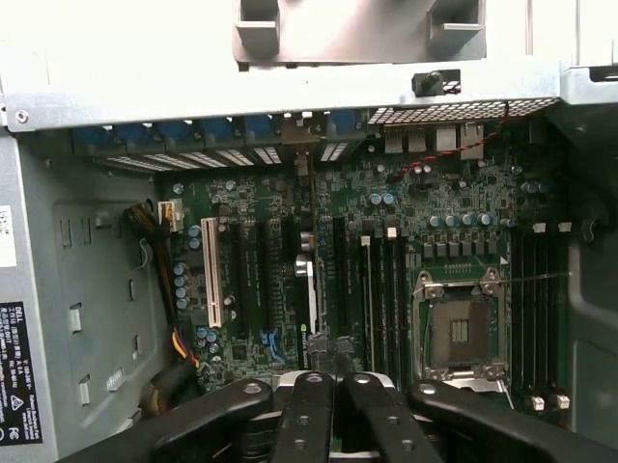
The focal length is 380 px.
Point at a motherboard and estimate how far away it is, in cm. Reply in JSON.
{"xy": [351, 264], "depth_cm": 30.7}
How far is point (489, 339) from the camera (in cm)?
31.3
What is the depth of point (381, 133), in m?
0.288
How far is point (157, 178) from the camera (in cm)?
30.0
